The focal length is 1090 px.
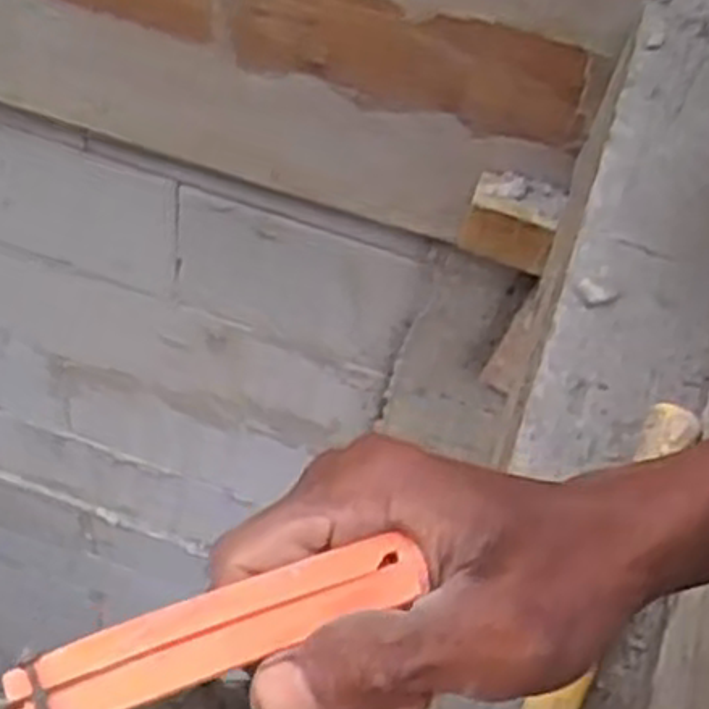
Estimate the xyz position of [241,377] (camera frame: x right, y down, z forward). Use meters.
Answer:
(-0.148, 0.030, 1.411)

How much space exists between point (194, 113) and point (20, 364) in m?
0.651

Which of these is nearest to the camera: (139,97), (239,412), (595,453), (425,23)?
(595,453)

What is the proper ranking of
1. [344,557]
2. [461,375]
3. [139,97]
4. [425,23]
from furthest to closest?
[461,375] > [139,97] > [425,23] > [344,557]

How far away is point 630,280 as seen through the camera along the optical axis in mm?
668

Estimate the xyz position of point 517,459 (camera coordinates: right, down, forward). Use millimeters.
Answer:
(85, 56, 589)

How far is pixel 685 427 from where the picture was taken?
1.892ft

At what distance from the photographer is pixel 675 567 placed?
0.350 m

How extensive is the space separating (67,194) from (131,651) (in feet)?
3.329

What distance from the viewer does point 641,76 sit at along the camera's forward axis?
77.7cm

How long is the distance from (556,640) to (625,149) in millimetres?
510

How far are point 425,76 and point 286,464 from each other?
72.1 centimetres

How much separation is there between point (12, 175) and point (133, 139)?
0.194m

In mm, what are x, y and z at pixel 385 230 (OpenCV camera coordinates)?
(28, -123, 1128)

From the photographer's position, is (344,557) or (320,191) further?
(320,191)

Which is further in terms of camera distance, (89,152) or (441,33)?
(89,152)

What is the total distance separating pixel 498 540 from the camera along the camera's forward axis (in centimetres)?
30.1

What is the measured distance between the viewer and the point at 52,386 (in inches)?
62.39

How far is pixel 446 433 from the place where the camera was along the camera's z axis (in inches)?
56.26

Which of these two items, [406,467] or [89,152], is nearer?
[406,467]

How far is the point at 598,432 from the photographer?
0.608 meters

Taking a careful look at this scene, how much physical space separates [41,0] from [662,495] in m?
0.829

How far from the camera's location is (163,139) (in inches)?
43.70
